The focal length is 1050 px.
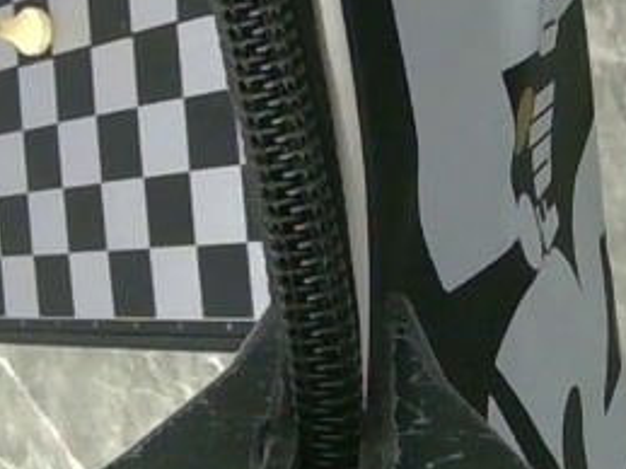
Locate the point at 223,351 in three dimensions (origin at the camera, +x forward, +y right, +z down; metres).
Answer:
(0.501, -0.041, 0.055)

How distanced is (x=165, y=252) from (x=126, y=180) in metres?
0.05

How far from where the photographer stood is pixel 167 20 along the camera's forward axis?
0.51 metres

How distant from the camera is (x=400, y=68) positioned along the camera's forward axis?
0.12 meters

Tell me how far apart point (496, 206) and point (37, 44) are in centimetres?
47.0

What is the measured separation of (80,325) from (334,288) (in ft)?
1.65

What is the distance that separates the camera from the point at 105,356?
602 mm

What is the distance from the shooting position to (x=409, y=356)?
4.51 inches

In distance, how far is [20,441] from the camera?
26.40 inches

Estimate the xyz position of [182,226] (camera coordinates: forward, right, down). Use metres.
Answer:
(0.514, -0.062, -0.005)

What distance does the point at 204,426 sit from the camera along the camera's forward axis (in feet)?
0.31

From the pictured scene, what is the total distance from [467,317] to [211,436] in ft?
0.19

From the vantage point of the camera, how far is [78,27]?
56.1cm

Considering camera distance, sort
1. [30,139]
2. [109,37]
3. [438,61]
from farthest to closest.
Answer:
[30,139]
[109,37]
[438,61]

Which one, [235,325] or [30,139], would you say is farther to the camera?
[30,139]

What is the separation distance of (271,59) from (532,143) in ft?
0.28

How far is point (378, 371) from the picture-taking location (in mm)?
109

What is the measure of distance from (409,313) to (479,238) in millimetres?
27

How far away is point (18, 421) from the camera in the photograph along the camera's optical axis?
0.67 metres

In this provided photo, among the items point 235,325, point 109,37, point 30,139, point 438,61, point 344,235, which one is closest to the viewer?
point 344,235

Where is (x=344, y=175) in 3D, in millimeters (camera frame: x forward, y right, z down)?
(95, 3, -5)

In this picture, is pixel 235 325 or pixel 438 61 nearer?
pixel 438 61

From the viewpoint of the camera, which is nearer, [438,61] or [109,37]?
[438,61]
